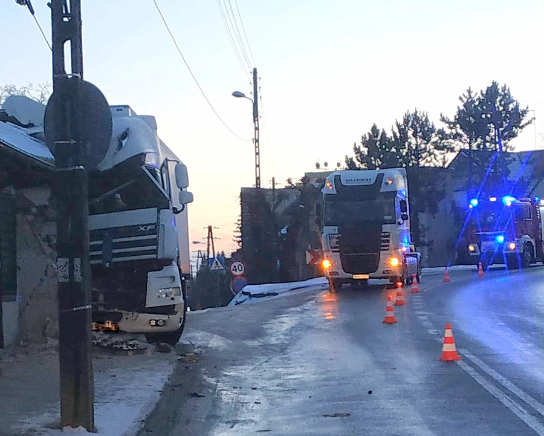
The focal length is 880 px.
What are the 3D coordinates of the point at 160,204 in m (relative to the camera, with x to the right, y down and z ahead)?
(-1.73, -0.22, 13.74)

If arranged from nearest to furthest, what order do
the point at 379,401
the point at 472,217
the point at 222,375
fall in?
the point at 379,401 < the point at 222,375 < the point at 472,217

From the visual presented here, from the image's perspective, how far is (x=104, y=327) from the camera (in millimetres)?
13638

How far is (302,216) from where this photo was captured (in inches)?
2113

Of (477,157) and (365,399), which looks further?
(477,157)

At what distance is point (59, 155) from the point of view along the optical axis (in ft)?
26.6

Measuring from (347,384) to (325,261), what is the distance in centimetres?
1626

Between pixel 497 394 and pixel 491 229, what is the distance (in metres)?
29.0

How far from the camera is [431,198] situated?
5978 centimetres

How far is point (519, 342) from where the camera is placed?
47.0ft

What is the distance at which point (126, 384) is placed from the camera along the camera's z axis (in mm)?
10953

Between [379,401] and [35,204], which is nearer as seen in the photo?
[379,401]

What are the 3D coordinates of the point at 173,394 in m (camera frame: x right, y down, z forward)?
(-1.17, 2.10, 10.52)

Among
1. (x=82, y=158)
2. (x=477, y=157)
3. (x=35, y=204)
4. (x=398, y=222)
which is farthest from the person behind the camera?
(x=477, y=157)

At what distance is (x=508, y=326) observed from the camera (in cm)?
1671

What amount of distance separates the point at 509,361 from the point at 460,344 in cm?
199

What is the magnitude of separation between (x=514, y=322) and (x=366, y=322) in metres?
2.99

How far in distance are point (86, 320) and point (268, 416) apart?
2.26m

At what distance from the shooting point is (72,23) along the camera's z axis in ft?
26.1

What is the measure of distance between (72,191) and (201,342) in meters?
8.18

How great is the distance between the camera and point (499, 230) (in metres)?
37.8

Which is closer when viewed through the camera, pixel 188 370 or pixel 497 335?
pixel 188 370

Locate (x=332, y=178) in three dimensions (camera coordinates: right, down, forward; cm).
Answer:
(187, -123, 2710)
